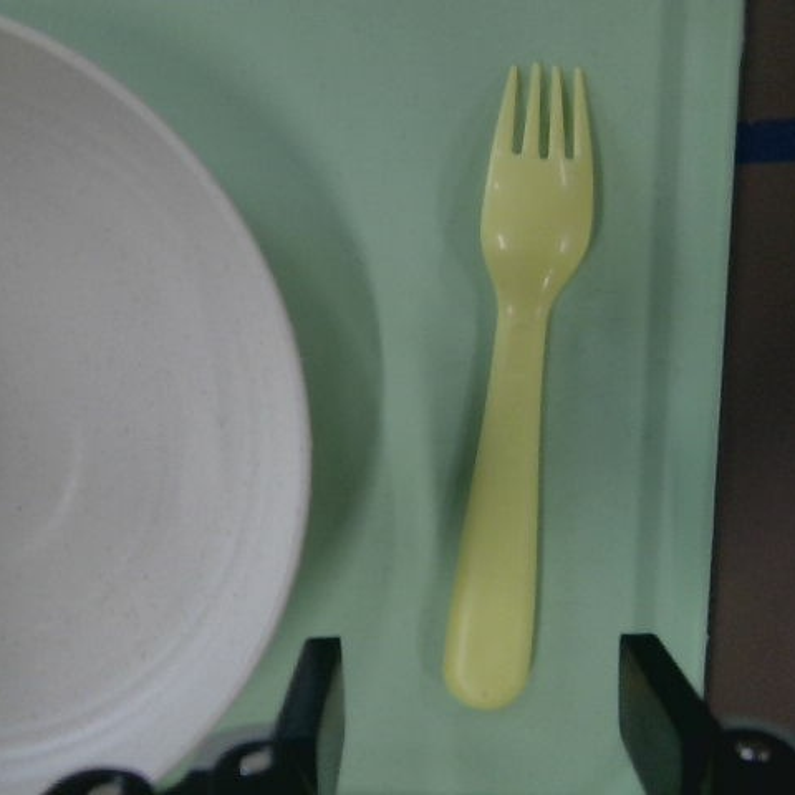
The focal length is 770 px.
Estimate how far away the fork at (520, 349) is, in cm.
18.9
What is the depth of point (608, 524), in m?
0.19
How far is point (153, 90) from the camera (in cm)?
18.6
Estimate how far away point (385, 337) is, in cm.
19.1
